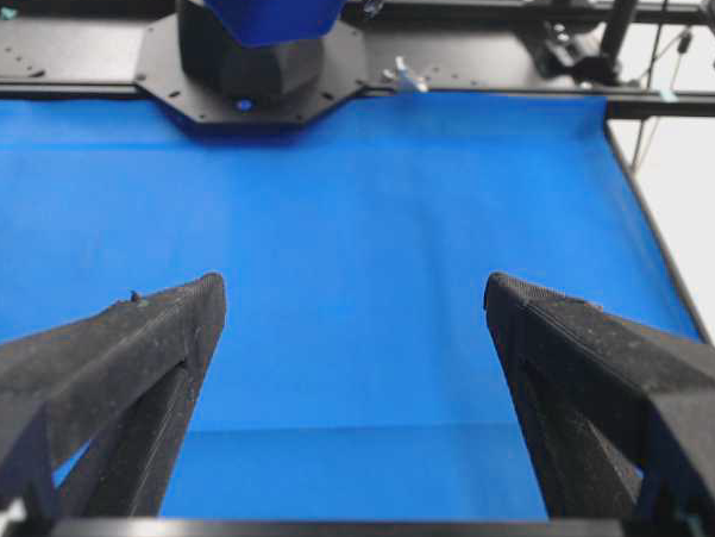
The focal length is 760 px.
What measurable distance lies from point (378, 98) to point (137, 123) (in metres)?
0.205

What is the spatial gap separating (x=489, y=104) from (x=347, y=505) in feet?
1.233

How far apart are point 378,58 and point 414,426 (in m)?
0.399

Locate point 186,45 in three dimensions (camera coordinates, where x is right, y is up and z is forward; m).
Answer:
(-0.141, 0.183, 0.619)

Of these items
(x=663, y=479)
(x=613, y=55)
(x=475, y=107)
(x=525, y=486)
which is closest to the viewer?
(x=663, y=479)

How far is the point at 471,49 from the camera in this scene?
754 millimetres

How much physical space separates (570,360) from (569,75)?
68.1cm

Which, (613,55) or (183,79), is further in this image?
(613,55)

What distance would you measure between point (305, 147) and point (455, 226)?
5.68 inches

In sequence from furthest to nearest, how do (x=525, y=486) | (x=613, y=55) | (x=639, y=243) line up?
(x=613, y=55) → (x=639, y=243) → (x=525, y=486)

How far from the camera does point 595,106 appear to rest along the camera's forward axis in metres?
0.667

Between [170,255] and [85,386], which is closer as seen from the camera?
[85,386]

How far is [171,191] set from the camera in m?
0.578

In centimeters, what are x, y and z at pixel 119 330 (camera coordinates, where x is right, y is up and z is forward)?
(-3.8, -1.0, 12.1)

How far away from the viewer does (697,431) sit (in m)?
0.088

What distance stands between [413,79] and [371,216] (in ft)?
0.510

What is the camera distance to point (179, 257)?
535mm

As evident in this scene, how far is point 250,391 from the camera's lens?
46.9 centimetres

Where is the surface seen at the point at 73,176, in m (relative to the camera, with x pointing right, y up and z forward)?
(-0.220, 0.071, 0.580)

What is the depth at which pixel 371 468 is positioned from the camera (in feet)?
1.450

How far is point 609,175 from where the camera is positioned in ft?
2.092

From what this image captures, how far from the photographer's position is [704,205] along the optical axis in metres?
0.624
